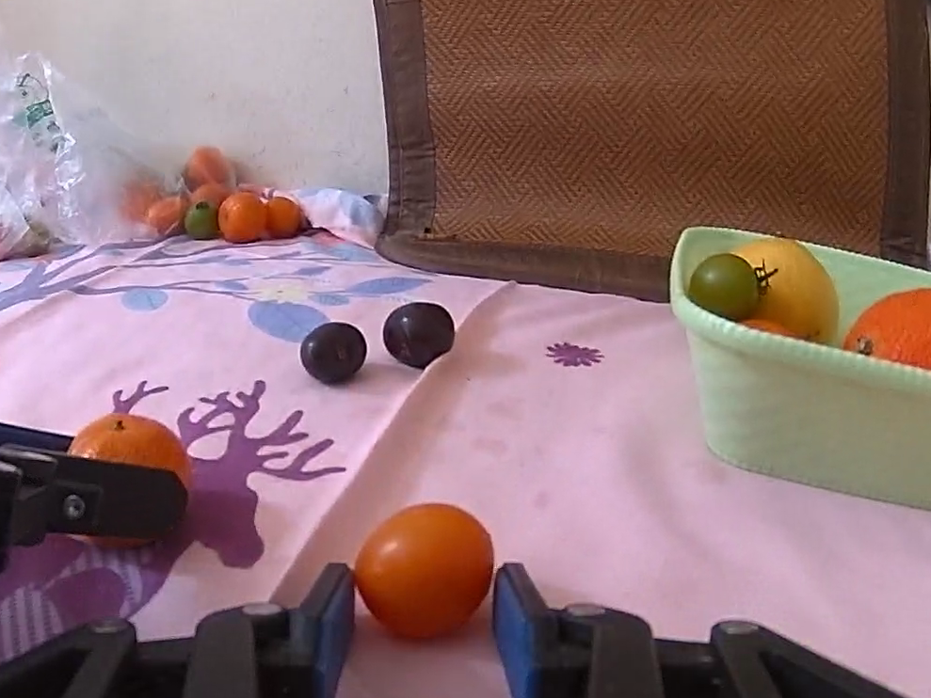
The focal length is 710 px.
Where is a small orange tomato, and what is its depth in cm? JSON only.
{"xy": [425, 568], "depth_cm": 13.5}
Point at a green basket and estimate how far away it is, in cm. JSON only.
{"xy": [878, 451], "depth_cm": 18.9}
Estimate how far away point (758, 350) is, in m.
0.185
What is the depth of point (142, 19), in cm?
51.1
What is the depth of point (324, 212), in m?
0.501
